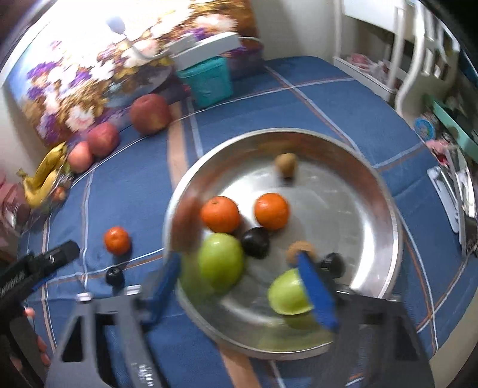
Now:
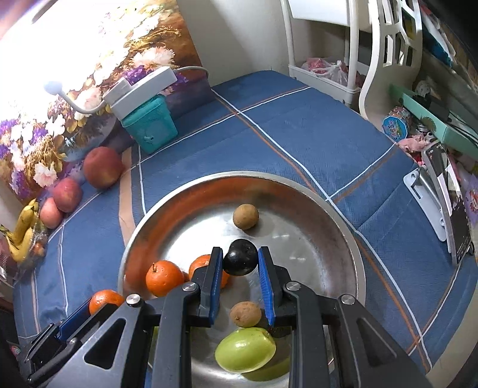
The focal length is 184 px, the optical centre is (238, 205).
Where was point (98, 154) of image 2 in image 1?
[150, 99]
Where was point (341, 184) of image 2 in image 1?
[379, 161]
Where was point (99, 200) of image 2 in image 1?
[140, 145]
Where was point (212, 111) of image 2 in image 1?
[265, 81]
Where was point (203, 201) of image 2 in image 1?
[264, 149]
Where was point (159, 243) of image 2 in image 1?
[212, 184]
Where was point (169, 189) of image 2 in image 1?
[226, 138]
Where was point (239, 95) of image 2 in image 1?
[290, 73]
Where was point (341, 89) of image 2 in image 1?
[380, 86]
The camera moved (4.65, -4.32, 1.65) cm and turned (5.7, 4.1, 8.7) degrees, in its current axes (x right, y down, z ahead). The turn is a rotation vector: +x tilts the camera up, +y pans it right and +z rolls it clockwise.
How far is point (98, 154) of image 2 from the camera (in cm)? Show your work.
Match in image 1: (150, 99)
Lens distortion: too large to triangulate
Depth ≈ 24.2 cm
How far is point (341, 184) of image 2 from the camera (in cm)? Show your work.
Match in image 1: (379, 161)
Lens distortion: too large to triangulate
Depth ≈ 19.7 cm
